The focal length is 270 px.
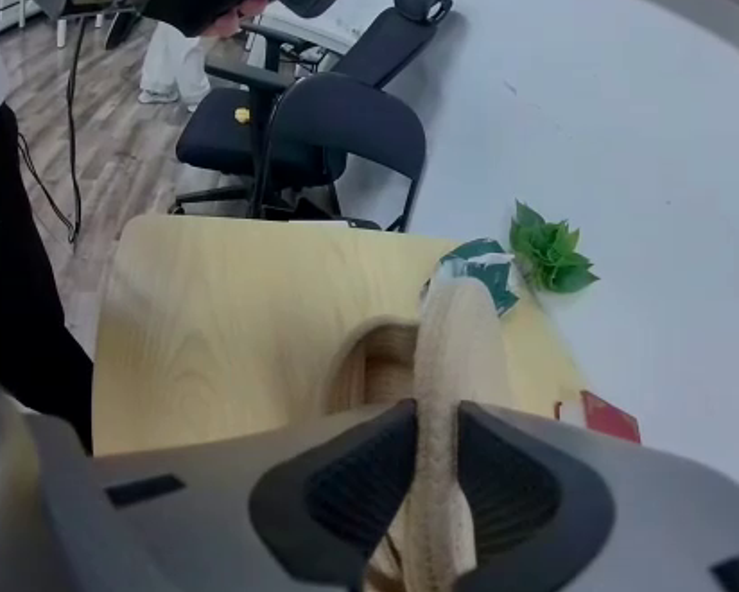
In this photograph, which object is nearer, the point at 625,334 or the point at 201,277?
the point at 201,277

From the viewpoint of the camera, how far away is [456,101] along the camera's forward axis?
2.093ft

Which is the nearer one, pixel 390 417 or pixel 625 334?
pixel 390 417

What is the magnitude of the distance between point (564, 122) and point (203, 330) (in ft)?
2.133

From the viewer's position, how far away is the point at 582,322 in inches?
15.20

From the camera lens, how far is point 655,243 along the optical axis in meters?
0.264

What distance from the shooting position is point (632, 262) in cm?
30.1

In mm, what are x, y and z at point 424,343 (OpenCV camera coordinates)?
(24, 22, 122)

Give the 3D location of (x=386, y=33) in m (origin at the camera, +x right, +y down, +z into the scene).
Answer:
(0.004, -0.876, 0.685)

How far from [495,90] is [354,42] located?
38.71 inches

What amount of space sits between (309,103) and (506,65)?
0.501 m

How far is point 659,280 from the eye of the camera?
264mm

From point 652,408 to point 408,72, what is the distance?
125.2 cm

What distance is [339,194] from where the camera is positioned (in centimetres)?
136.6

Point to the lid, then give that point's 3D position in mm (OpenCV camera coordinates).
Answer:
(460, 334), at (42, 19, 122)

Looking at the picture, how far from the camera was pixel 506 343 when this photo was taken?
36.2 cm

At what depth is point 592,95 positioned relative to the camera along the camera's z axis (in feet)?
1.029
